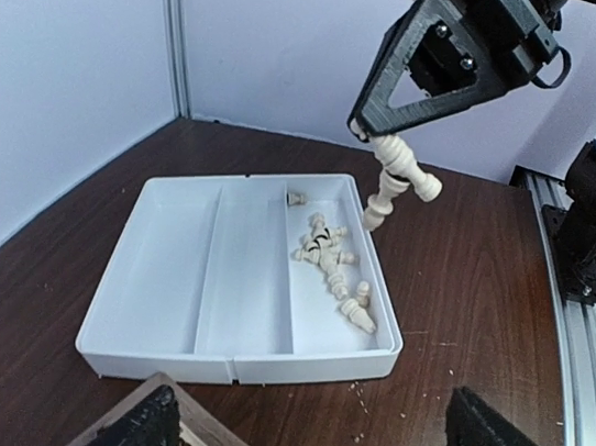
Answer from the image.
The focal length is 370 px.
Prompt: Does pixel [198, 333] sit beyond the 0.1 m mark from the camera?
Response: yep

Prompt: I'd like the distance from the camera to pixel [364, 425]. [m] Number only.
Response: 0.262

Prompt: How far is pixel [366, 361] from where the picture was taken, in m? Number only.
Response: 0.277

